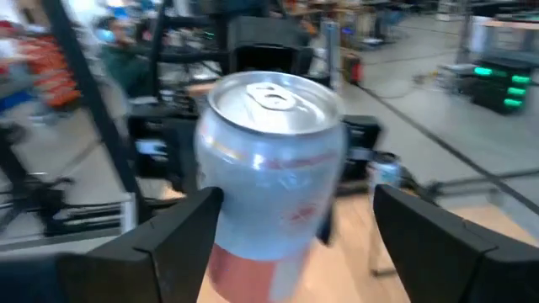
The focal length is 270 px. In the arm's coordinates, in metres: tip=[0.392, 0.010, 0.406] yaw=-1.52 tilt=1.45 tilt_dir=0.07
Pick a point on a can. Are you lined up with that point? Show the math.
Can: at (270, 135)
Where the gripper would land if lowered vertically: (295, 197)
Error right in the image ≈ -0.007 m
Error up in the image ≈ 0.004 m
Image right, in the arm's axes = (cos(yaw), sin(yaw)) = (cos(-1.52), sin(-1.52)) = (0.051, -0.999)
Image up, in the arm's axes = (-sin(yaw), cos(yaw)) = (0.999, 0.051)
Move = error right × image right + error up × image up = -0.007 × (0.051, -0.999) + 0.004 × (0.999, 0.051) = (0.004, 0.007) m
New position = tip + move = (0.392, 0.010) + (0.004, 0.007) = (0.396, 0.017) m
Length of the move = √(0.004² + 0.007²) = 0.008 m
Lined up (within 0.02 m)? 0.008 < 0.02, so yes
